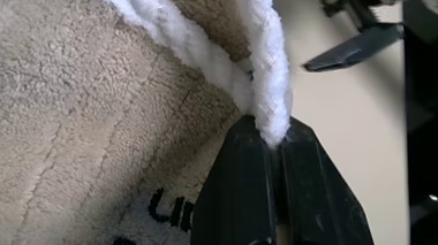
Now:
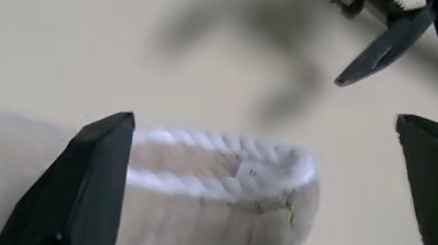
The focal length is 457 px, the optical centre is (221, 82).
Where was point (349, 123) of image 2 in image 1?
[303, 104]
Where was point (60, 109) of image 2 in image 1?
hidden
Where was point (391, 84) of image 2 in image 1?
[346, 85]
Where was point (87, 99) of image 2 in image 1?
hidden
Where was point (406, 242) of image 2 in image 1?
hidden
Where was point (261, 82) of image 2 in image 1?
hidden
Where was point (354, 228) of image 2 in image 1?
hidden
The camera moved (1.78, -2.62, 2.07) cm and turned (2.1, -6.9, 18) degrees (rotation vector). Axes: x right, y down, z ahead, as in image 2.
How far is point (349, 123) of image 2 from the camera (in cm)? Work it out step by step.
Same point in image 1: (303, 104)
Lens distortion: small
Without the rotation = (303, 104) rotated by (-2.1, 6.9, -18) degrees = (366, 85)
Shift in y = 85 - 123 = -38 px
Pixels from centre = 85 - 82 = 3 px
Depth = (focal length * move down - pixels from centre * move ahead) / shift = (457 * (-2.62) - 3 * 2.07) / (-38) = (-1197.34 - 6.21) / (-38) = -1203.55 / (-38) = 31.7 cm
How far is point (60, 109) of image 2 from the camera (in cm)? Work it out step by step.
Same point in image 1: hidden, so can't triangulate
Depth: about 24.2 cm
